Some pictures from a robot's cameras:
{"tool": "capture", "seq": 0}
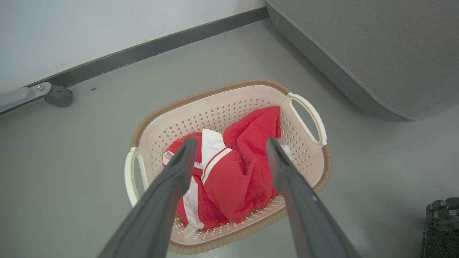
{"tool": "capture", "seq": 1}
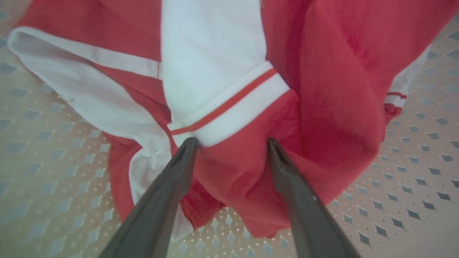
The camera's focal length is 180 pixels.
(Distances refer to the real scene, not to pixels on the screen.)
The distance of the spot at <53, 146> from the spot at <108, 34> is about 7.8cm.
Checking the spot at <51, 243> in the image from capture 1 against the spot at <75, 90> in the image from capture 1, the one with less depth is the spot at <51, 243> in the image from capture 1.
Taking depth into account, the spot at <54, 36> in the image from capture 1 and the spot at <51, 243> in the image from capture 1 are 11.4cm apart.
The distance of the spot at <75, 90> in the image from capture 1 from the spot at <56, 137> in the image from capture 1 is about 3.3cm.
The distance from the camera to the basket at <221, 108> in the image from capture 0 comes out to 36.0cm.
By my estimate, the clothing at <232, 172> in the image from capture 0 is 29.2cm from the camera.
